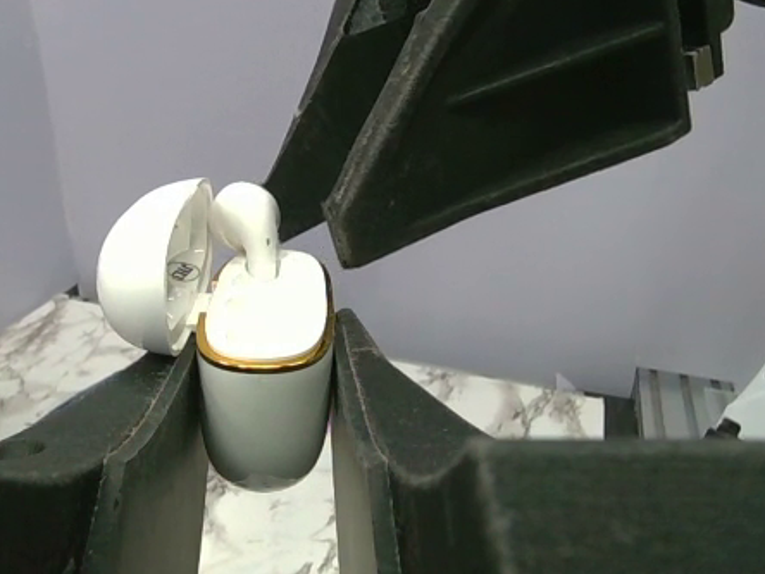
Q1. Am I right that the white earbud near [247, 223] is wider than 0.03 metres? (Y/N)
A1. N.

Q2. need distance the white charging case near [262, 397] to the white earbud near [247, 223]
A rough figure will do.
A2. 4 centimetres.

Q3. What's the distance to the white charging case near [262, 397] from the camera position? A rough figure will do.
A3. 10 centimetres.

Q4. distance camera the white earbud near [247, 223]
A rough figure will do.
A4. 14 centimetres.

